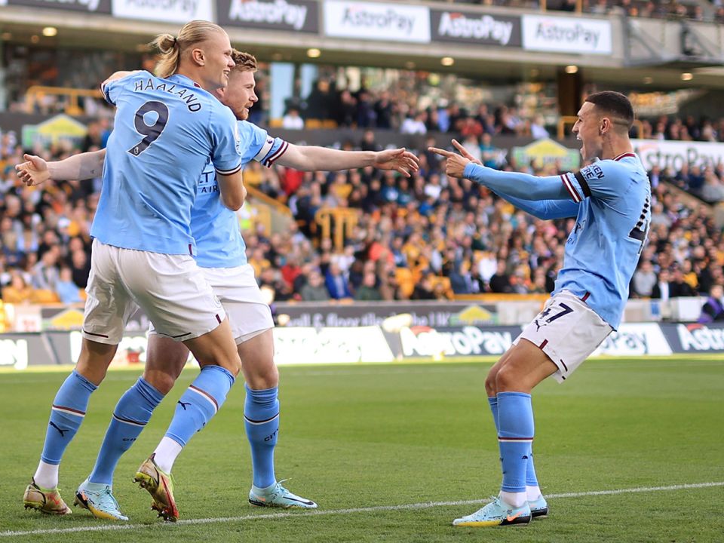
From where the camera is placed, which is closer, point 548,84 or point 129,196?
point 129,196

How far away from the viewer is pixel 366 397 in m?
15.2

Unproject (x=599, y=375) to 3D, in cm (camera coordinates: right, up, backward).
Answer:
(357, -157, -1897)

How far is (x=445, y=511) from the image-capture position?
6559mm

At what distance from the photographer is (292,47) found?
3580cm

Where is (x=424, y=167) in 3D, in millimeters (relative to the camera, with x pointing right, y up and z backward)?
(1653, 2776, -33486)

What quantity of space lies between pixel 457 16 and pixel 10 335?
66.8ft

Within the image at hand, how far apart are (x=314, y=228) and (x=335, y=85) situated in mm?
9401

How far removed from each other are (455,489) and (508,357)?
135cm

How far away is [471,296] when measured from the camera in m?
27.7

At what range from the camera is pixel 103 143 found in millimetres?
28102

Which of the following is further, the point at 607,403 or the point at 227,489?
the point at 607,403

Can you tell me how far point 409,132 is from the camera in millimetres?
35233

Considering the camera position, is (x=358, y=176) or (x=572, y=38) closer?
(x=358, y=176)

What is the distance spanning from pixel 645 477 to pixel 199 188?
343cm

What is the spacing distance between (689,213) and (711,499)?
31021mm

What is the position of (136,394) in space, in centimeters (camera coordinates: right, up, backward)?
(-114, -62, -636)

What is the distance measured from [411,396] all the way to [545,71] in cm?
2825

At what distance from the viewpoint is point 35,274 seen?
23.7 m

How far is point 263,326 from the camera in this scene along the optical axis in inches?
264

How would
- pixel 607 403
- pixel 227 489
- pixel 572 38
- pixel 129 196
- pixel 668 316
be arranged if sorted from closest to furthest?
1. pixel 129 196
2. pixel 227 489
3. pixel 607 403
4. pixel 668 316
5. pixel 572 38

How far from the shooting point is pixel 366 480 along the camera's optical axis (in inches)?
312

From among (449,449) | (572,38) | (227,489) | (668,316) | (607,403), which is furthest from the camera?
(572,38)
